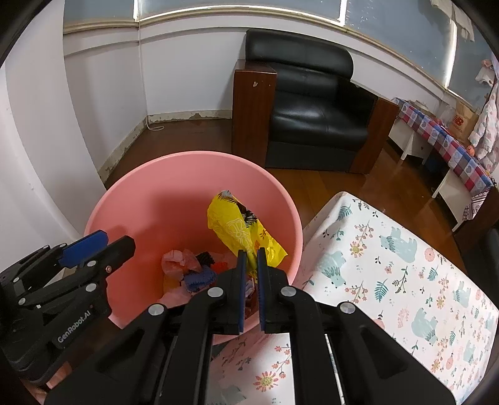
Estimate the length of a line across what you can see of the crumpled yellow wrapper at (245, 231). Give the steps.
Actual size ≈ 3.2 cm
Edge pixels: (227, 247), (259, 220)
Apparent size = √((259 − 227)² + (247 − 220)²) = 42 px
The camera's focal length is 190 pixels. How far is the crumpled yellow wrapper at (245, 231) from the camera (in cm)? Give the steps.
Depth = focal length × actual size ÷ apparent size = 190 × 3.2 ÷ 42 = 14.5 cm
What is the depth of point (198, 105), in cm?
145.6
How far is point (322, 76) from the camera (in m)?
1.04
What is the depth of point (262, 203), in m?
0.23
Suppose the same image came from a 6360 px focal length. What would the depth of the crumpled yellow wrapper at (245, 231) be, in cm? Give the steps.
Depth = focal length × actual size ÷ apparent size = 6360 × 3.2 ÷ 42 = 484.6 cm
